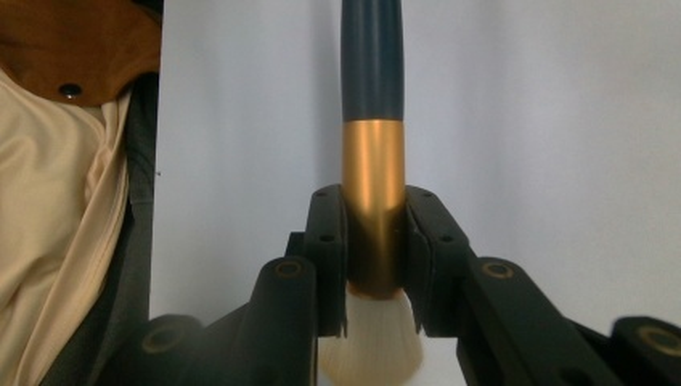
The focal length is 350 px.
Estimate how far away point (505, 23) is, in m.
0.18
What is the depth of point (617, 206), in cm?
16.3
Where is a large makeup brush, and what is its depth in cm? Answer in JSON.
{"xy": [371, 357], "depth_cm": 7.8}
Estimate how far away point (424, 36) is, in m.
0.18
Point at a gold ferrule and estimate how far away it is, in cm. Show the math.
Position in the image: (371, 190)
Edge pixels: (373, 119), (373, 298)
Span in the image = 298 - 119 = 179 px
Real span ≈ 4.0 cm
Distance = focal length · real span / span in the image = 350 · 4.0 / 179 = 7.8 cm
